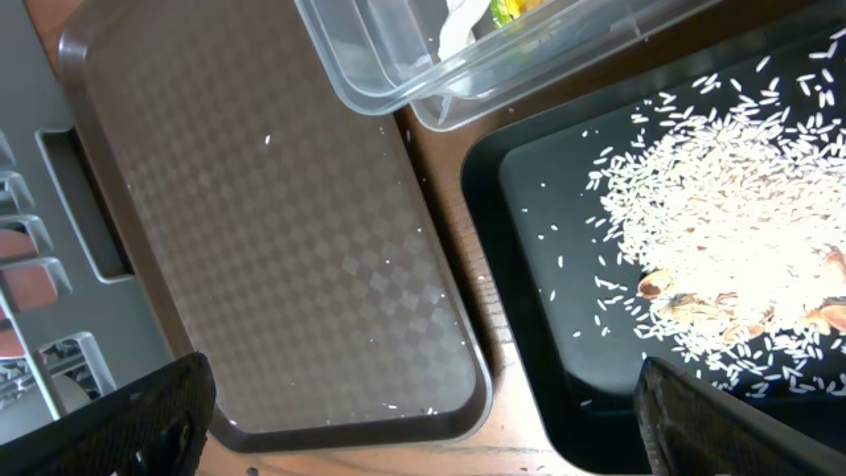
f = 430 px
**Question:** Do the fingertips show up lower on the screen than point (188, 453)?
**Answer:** No.

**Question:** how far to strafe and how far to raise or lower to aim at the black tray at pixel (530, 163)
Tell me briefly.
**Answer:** Just 6.0 cm right and 1.0 cm up.

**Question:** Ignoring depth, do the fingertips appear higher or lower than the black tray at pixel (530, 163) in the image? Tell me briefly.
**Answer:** In the image, the fingertips appear lower than the black tray at pixel (530, 163).

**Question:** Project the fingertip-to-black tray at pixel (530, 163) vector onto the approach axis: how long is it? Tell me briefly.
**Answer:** Close to 16.0 cm.

